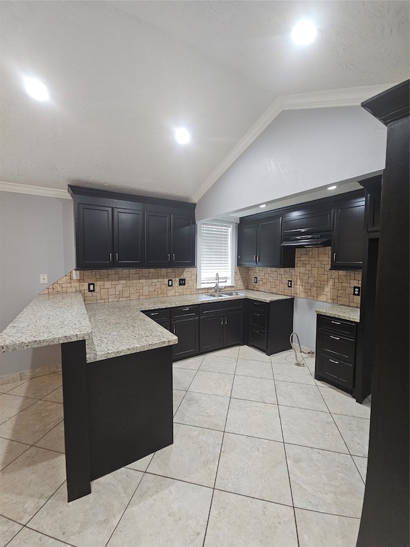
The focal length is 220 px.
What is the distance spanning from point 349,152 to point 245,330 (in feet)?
9.88

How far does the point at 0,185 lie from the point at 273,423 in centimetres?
389

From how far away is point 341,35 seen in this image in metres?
1.11

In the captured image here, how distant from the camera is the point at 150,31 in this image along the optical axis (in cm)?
139

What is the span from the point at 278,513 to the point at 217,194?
300 cm

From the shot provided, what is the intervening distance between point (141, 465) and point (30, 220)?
2.92 metres

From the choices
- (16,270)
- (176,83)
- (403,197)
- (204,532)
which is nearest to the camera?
(403,197)

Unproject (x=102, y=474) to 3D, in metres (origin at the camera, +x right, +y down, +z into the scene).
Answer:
(-0.73, 1.43, 1.58)

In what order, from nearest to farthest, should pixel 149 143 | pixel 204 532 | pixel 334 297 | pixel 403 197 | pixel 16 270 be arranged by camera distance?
pixel 403 197 < pixel 204 532 < pixel 149 143 < pixel 16 270 < pixel 334 297

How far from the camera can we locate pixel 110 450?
62.6 inches

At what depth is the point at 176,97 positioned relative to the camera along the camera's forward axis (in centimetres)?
185

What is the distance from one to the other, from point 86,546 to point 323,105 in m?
3.12

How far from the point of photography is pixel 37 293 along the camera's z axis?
2.83 metres

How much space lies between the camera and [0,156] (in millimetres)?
2162

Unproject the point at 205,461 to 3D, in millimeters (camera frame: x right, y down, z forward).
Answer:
(7, 1415, 1676)

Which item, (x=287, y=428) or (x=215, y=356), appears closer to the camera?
(x=287, y=428)

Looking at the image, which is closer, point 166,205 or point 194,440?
point 194,440

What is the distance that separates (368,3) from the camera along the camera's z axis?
94cm

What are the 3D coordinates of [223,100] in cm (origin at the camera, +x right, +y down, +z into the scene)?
(16, -150, 193)

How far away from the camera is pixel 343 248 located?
274 centimetres

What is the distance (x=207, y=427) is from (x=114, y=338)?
119 cm

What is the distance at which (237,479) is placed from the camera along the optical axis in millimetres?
1538

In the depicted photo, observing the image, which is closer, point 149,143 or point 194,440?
point 194,440
